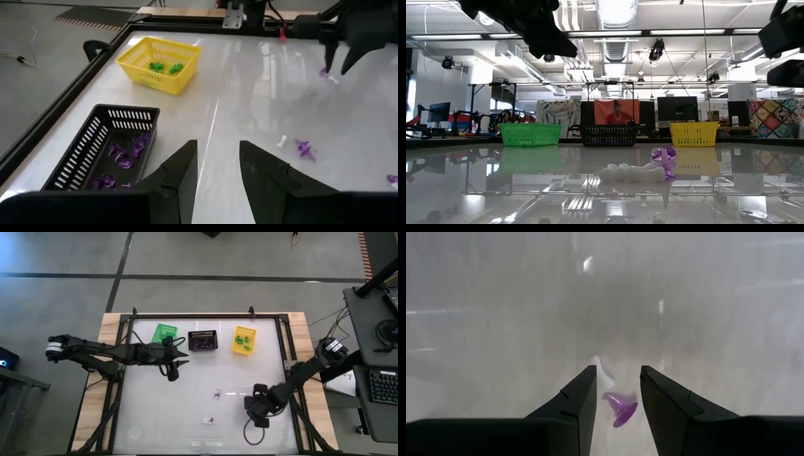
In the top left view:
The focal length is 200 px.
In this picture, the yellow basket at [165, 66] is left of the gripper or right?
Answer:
left
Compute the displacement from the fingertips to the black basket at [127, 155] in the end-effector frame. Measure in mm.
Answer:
left by 130, then down by 118, then forward by 185
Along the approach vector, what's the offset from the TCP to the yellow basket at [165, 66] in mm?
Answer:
390
